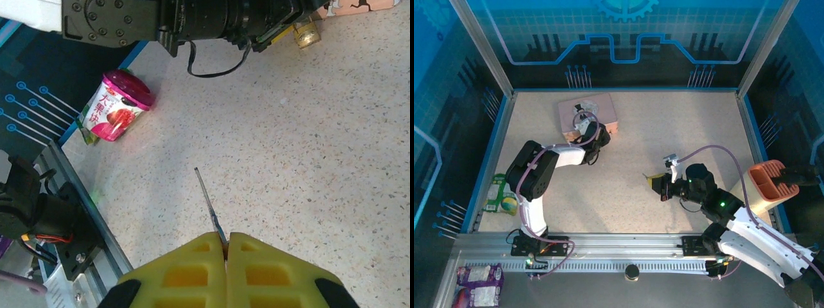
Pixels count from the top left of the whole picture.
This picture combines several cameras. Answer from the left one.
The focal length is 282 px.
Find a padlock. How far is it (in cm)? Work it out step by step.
Position in the image: (306, 36)
Opposite edges: (295, 36), (316, 27)
Span in pixels = √((316 − 295)² + (36 − 27)²) = 23 px
True span ≈ 2.9 cm
Depth = focal length × true span / span in pixels = 282 × 2.9 / 23 = 35.6 cm
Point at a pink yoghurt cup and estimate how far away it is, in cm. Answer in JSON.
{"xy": [114, 105], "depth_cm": 47.6}
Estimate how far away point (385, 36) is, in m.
0.327
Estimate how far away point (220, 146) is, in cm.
37.8
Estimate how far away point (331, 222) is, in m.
0.256
